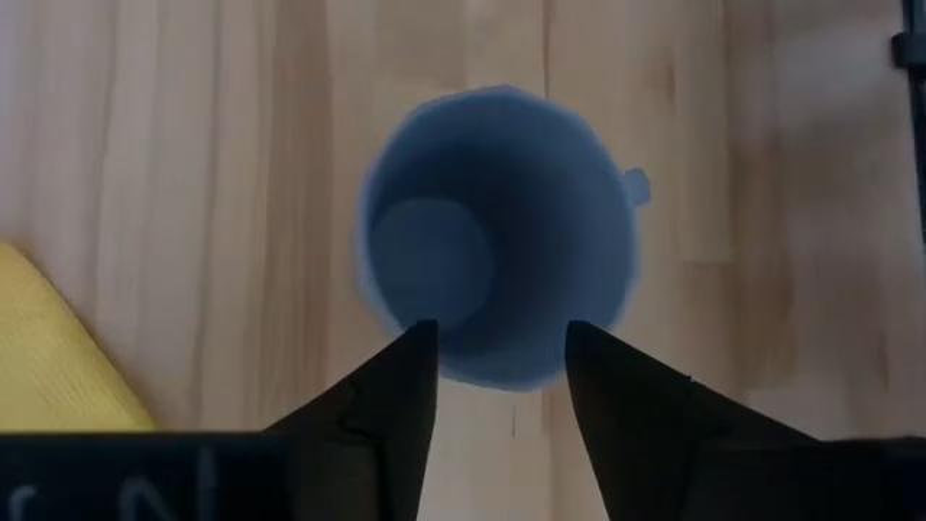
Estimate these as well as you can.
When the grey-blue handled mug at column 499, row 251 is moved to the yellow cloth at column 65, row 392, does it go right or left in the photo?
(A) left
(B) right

(A)

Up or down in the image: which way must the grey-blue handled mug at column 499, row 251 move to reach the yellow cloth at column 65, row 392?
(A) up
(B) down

(B)

